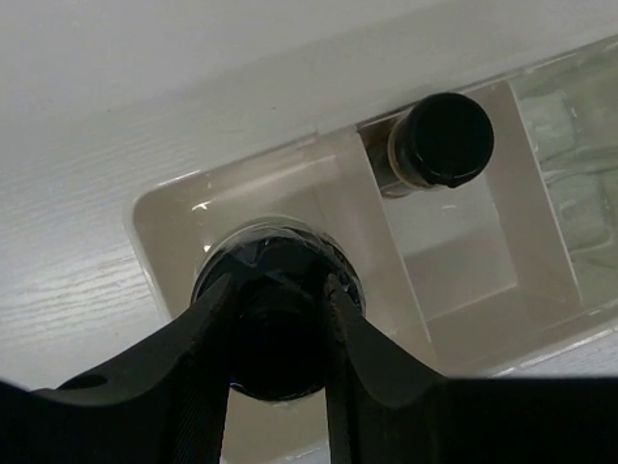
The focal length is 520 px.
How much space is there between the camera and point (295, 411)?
278 mm

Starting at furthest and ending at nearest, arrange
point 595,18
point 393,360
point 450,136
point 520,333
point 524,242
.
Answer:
point 595,18
point 524,242
point 520,333
point 450,136
point 393,360

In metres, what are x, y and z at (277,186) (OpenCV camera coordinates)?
(-0.020, -0.029, 0.322)

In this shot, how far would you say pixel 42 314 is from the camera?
314 millimetres

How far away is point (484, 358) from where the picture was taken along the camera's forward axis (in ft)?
0.848

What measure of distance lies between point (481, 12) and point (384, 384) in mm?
324

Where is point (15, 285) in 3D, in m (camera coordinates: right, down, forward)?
(-0.182, 0.033, 0.312)

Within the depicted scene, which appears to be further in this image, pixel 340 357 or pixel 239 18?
pixel 239 18

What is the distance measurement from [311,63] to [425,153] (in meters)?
0.134

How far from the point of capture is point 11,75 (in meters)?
0.306

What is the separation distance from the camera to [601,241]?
1.132 ft

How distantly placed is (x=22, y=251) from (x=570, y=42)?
32.6cm

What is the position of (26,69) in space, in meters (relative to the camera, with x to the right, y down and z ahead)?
(-0.173, -0.099, 0.307)

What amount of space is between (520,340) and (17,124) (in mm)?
315

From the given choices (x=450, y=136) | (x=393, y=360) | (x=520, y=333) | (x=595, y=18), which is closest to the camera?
(x=393, y=360)

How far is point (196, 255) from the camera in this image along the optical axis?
31.6 cm

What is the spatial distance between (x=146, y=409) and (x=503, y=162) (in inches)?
11.21

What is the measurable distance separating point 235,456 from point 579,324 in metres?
0.183

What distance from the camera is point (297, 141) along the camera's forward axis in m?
0.240

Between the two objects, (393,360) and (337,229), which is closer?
(393,360)

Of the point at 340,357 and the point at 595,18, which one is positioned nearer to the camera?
the point at 340,357

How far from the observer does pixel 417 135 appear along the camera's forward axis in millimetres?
221

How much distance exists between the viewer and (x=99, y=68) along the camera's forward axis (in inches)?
12.23
